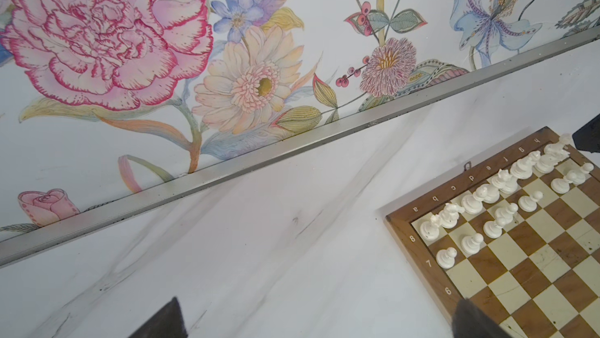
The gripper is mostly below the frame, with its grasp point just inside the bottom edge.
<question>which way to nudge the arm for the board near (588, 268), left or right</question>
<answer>I'd say right.</answer>
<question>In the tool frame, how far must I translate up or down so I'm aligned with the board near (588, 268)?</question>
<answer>In the tool frame, the vertical correction needed to align with the board near (588, 268) is 107 millimetres down.</answer>
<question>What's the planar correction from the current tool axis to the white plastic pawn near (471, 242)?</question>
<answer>Move the gripper 146 millimetres to the right and 94 millimetres down.</answer>
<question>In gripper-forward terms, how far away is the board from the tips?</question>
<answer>Around 119 millimetres to go.</answer>
